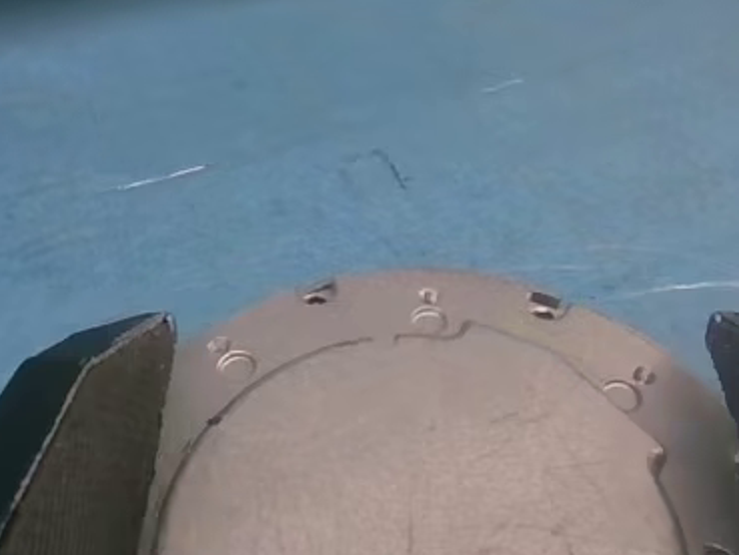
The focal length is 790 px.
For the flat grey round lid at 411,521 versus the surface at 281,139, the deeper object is the surface at 281,139.
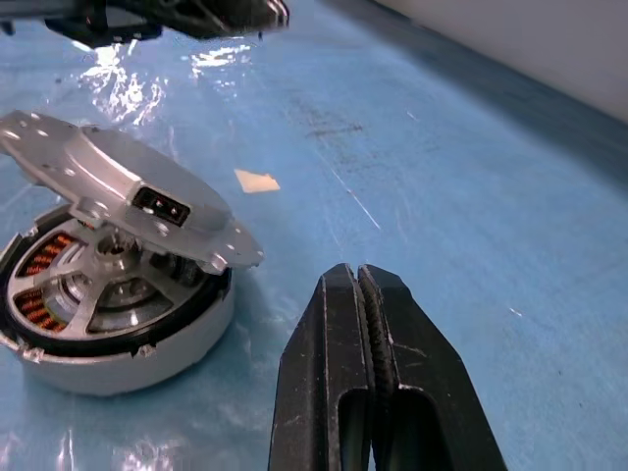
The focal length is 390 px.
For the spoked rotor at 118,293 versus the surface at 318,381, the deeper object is the spoked rotor at 118,293.
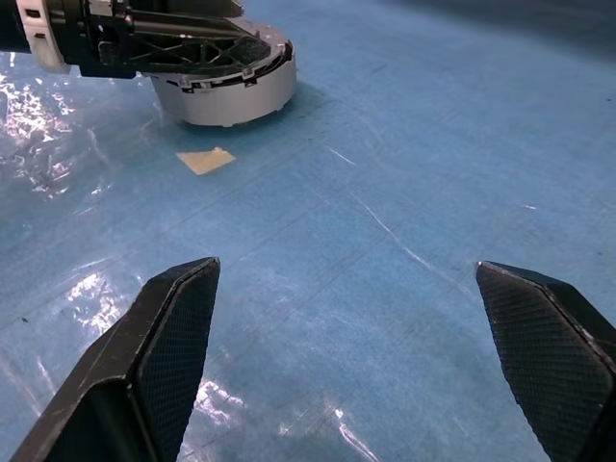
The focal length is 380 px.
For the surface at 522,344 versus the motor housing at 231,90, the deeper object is the motor housing at 231,90.
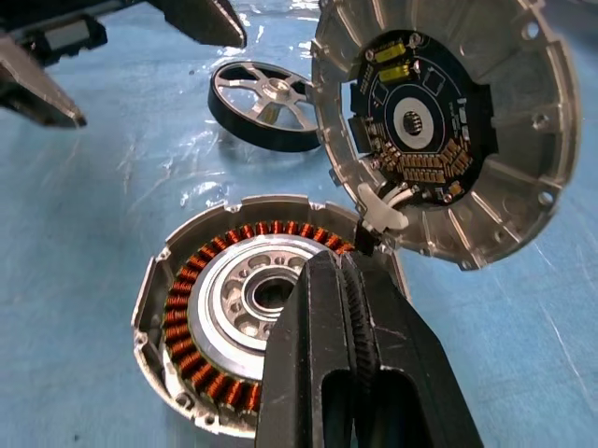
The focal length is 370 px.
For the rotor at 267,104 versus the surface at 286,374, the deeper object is the rotor at 267,104.
